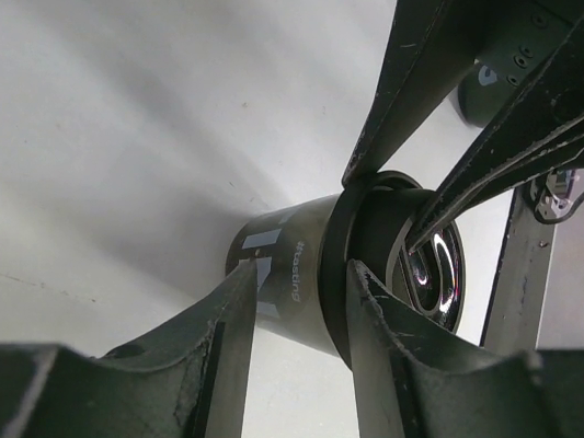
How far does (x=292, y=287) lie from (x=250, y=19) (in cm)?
17.8

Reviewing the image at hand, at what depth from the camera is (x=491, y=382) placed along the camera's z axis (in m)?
0.041

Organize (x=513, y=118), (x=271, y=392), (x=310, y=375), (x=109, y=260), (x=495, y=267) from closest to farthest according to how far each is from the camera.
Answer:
(x=513, y=118) < (x=109, y=260) < (x=271, y=392) < (x=310, y=375) < (x=495, y=267)

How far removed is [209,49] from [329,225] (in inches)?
5.63

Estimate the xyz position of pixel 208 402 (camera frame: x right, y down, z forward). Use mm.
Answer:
(-15, 33, 76)

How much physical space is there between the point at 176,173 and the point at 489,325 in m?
0.355

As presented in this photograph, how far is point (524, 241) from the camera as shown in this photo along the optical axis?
498 millimetres

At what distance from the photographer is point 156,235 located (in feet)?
0.728

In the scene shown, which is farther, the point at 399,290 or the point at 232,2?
the point at 232,2

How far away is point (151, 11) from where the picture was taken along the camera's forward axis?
22.6 cm

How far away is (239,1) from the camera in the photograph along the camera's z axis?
0.260 metres

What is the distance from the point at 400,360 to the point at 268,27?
0.254 metres

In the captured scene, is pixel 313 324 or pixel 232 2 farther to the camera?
pixel 232 2

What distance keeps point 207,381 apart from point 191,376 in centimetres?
1.1

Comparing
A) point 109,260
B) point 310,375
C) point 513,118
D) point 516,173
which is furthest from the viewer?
point 310,375

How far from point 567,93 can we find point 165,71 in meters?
0.190

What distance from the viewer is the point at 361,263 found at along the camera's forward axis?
0.466 ft

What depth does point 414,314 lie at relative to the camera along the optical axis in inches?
3.74

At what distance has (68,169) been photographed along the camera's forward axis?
198mm

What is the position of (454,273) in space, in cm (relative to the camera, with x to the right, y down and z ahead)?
(7.3, 2.4, 18.9)

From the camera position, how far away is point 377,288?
0.375 ft

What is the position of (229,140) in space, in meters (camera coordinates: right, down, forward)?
(-0.037, -0.046, 0.253)

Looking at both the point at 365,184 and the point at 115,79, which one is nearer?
the point at 365,184
